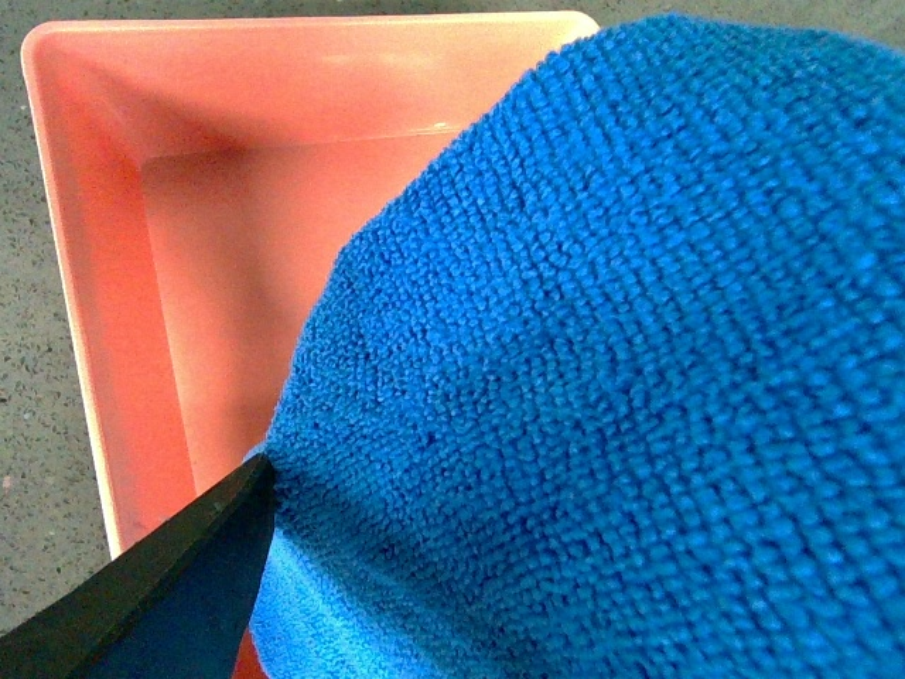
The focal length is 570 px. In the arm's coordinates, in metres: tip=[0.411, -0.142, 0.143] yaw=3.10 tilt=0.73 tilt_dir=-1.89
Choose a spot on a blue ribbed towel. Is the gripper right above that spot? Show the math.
Blue ribbed towel: pixel (607, 355)
Where the gripper would land: (497, 472)
Error right in the picture ~ -0.001 m
Error up in the picture ~ 0.015 m
Picture right, in the arm's axes = (cos(yaw), sin(yaw)) = (cos(3.10), sin(3.10)) = (-0.999, 0.042)
Picture up, in the arm's axes = (-sin(yaw), cos(yaw)) = (-0.042, -0.999)
Move = error right * picture right + error up * picture up = -0.001 * (-0.999, 0.042) + 0.015 * (-0.042, -0.999) = (0.000, -0.015) m
Target = tip + move = (0.411, -0.142) + (0.000, -0.015) = (0.411, -0.157) m
Length of the move = sqrt(0.000**2 + (-0.015)**2) = 0.015 m
Lined up (within 0.02 m)? 0.015 < 0.02, so yes
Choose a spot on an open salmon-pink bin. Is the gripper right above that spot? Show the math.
Open salmon-pink bin: pixel (185, 269)
Where the gripper would land: (497, 472)
Error right in the picture ~ -0.102 m
Error up in the picture ~ 0.094 m
Picture right, in the arm's axes = (cos(yaw), sin(yaw)) = (cos(3.10), sin(3.10)) = (-0.999, 0.042)
Picture up, in the arm's axes = (-sin(yaw), cos(yaw)) = (-0.042, -0.999)
Move = error right * picture right + error up * picture up = -0.102 * (-0.999, 0.042) + 0.094 * (-0.042, -0.999) = (0.098, -0.098) m
Target = tip + move = (0.411, -0.142) + (0.098, -0.098) = (0.509, -0.240) m
Length of the move = sqrt(0.098**2 + (-0.098)**2) = 0.139 m
Lined up (within 0.02 m)? 0.139 >= 0.02, so no
